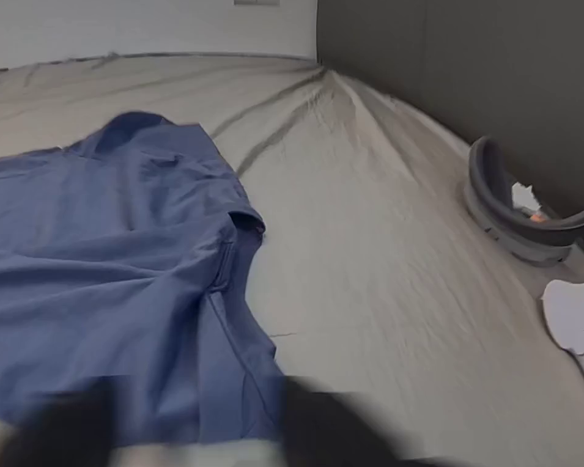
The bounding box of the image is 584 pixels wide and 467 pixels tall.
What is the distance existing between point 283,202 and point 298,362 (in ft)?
0.606

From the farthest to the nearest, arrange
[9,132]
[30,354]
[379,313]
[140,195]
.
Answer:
1. [9,132]
2. [140,195]
3. [379,313]
4. [30,354]

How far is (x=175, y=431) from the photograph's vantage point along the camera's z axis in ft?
0.524

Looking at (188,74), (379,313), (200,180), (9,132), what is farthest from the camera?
(188,74)

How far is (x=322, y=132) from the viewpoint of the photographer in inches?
21.48

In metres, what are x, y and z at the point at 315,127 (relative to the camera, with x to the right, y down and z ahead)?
(0.044, -0.172, 0.559)

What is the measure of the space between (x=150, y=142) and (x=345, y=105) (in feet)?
1.461

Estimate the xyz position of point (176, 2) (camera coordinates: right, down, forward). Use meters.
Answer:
(-0.373, -0.858, 1.049)

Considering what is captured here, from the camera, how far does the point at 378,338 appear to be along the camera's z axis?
234 mm

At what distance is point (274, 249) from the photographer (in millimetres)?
294

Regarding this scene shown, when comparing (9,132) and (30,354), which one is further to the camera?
(9,132)

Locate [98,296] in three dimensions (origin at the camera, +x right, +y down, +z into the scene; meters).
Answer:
(-0.128, 0.043, 0.205)

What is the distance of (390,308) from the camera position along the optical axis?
0.258 m

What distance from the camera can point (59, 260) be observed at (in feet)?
0.720

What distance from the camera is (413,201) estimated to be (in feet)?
1.307

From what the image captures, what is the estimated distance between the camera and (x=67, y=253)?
0.772 ft

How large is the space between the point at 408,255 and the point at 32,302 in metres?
0.311

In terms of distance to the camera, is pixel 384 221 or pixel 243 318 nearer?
pixel 243 318

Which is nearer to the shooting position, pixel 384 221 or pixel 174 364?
pixel 174 364

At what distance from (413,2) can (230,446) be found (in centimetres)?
84.8

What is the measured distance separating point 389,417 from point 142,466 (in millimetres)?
141

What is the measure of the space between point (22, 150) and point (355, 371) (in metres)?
0.516

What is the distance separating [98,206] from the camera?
0.303 metres
